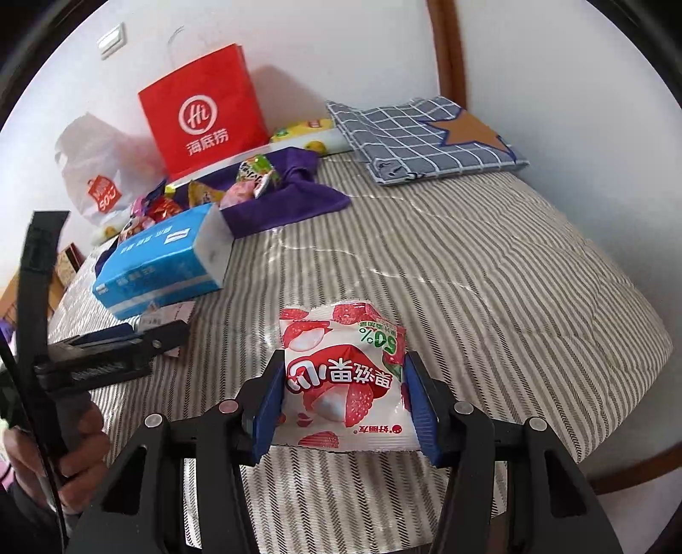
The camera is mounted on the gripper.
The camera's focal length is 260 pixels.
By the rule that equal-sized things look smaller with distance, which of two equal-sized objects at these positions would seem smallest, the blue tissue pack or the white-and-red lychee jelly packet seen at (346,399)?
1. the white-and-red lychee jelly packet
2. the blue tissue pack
2.
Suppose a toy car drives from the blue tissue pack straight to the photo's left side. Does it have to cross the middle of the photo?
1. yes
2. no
2.
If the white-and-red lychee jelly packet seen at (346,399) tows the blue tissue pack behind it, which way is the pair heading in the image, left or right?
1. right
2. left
1.
